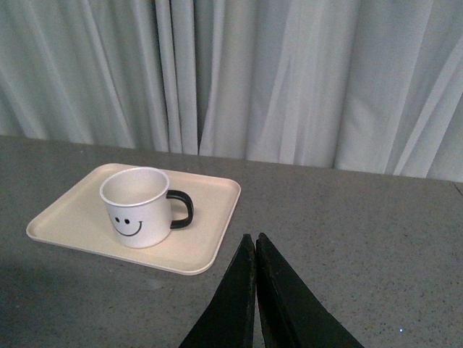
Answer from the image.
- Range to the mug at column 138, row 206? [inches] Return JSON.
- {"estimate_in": 14.7}
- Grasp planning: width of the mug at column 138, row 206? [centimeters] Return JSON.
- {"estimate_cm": 9.9}
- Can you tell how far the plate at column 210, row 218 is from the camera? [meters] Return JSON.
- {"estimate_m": 0.484}
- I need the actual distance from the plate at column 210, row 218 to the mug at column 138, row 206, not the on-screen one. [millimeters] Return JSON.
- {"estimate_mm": 143}
